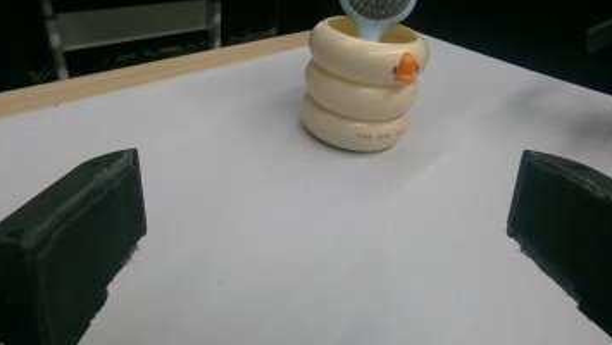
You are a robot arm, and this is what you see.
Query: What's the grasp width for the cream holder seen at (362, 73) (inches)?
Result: 3.8
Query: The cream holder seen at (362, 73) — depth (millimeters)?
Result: 291
